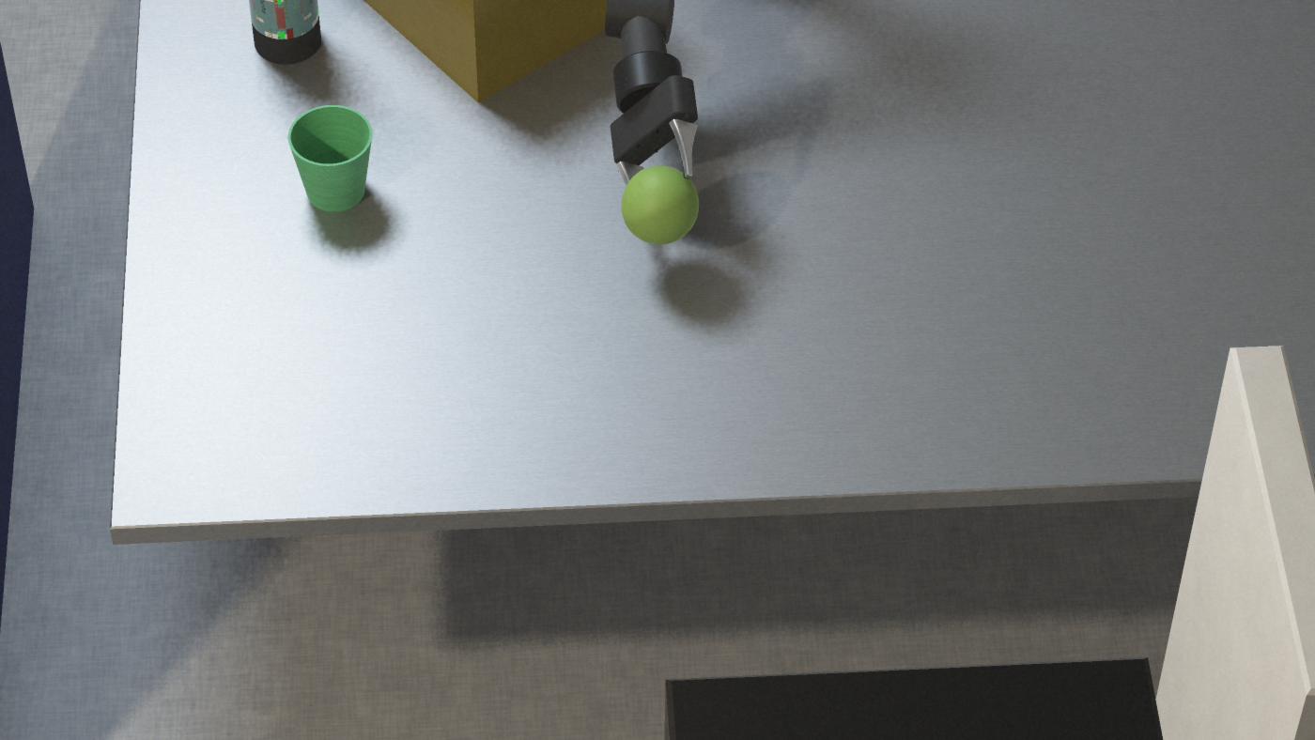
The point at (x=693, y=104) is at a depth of 355 cm.
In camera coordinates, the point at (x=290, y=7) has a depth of 373 cm.
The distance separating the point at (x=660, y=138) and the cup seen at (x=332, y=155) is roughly 37 cm.
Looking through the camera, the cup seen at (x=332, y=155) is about 367 cm away.
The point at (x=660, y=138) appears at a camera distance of 357 cm.
